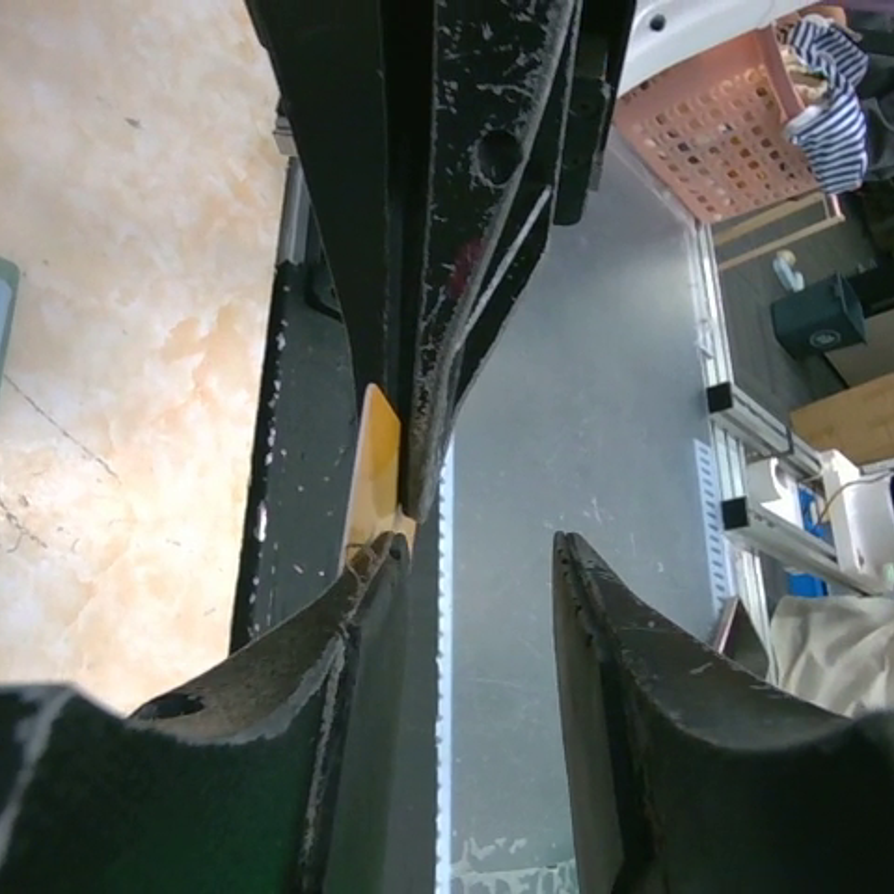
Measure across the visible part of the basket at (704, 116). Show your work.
Physical span ≈ 16.4 cm
Edge pixels: (648, 167), (801, 104)
Span in the image = √((801 - 648)² + (167 - 104)²) = 165 px
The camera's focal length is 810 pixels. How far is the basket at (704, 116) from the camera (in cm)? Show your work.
Distance = focal length · physical span / span in the image = 810 · 16.4 / 165 = 80.5 cm
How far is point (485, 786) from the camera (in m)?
0.430
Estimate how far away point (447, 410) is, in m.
0.176
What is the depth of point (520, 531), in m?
0.519
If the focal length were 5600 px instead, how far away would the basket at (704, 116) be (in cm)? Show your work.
Distance = focal length · physical span / span in the image = 5600 · 16.4 / 165 = 556.6 cm
